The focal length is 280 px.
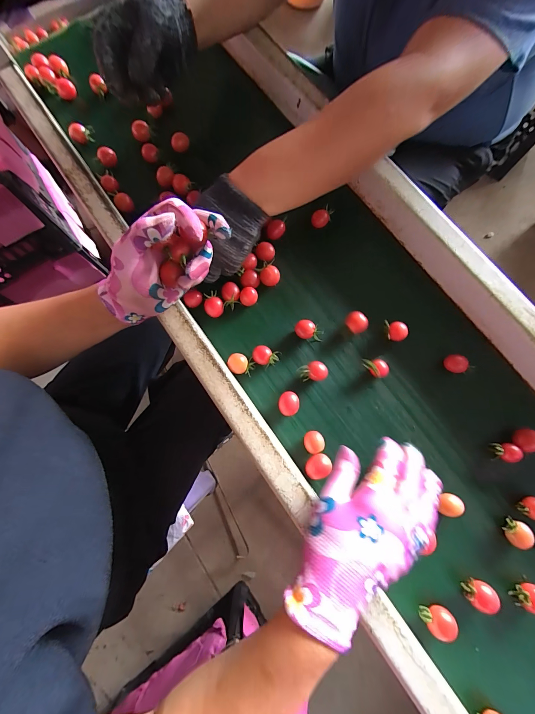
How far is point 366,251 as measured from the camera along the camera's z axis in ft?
1.324

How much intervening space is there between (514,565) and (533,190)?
1.347 m

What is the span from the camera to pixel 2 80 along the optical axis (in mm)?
420

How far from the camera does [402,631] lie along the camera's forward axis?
26.5 centimetres

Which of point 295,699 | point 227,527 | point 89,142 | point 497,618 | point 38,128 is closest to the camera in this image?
point 295,699

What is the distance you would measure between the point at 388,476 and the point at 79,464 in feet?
0.920

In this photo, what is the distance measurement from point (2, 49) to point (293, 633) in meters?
0.822

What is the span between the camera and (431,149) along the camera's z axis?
0.541m

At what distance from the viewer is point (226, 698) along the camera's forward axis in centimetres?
21.3

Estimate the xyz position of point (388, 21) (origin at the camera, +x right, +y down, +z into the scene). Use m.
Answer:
(0.183, -0.509, 0.425)

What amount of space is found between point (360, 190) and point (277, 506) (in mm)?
793

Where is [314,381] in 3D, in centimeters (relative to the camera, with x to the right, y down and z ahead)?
(6.2, 3.2, 36.6)

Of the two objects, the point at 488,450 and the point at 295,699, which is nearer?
the point at 295,699

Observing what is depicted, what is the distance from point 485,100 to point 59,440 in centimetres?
78.9

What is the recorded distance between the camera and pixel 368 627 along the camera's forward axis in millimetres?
267

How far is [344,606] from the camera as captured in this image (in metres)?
0.217

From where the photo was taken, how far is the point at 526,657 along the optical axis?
0.309 metres

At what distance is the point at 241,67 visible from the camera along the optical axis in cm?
47.4

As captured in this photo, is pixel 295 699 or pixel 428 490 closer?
pixel 295 699

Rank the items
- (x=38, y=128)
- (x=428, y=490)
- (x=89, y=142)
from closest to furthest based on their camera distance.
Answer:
1. (x=428, y=490)
2. (x=38, y=128)
3. (x=89, y=142)

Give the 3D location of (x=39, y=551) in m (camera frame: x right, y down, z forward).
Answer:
(-0.149, 0.128, 0.183)

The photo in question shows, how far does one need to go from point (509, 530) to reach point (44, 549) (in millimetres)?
449
